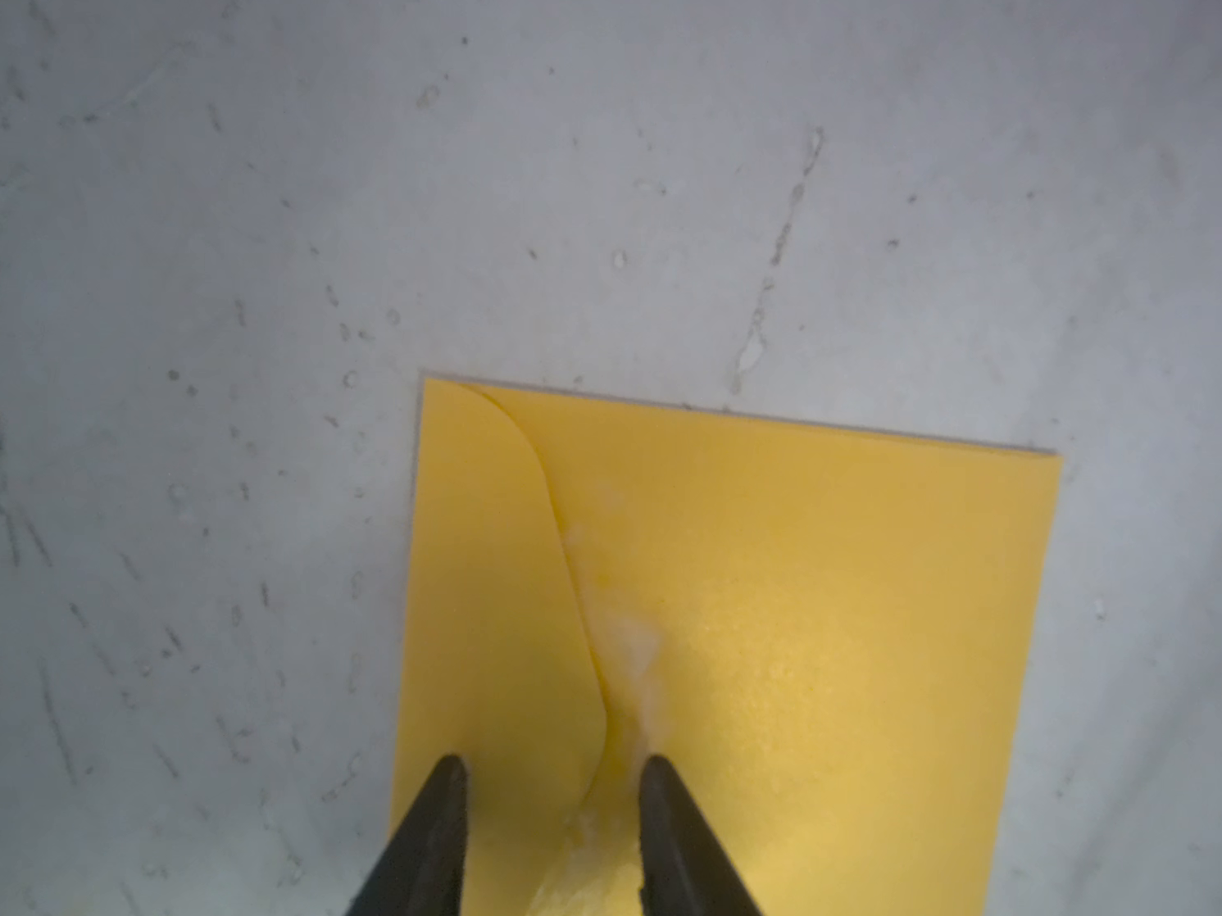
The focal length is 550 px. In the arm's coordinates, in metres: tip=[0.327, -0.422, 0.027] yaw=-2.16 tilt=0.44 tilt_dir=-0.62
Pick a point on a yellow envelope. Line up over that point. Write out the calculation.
Yellow envelope: at (749, 596)
Spot straight below the gripper: (558, 777)
Offset right in the image ≈ 0.033 m
Offset up in the image ≈ 0.030 m
Image right, in the arm's axes = (cos(yaw), sin(yaw)) = (cos(-2.16), sin(-2.16)) = (-0.556, -0.831)
Image up, in the arm's axes = (-sin(yaw), cos(yaw)) = (0.831, -0.556)
Move = offset right × image right + offset up × image up = 0.033 × (-0.556, -0.831) + 0.030 × (0.831, -0.556) = (0.007, -0.044) m
New position = tip + move = (0.327, -0.422) + (0.007, -0.044) = (0.334, -0.466) m
Distance to move = √(0.007² + (-0.044)²) = 0.045 m
Lined up before moving (within 0.02 m)? 0.045 ≥ 0.02, so no
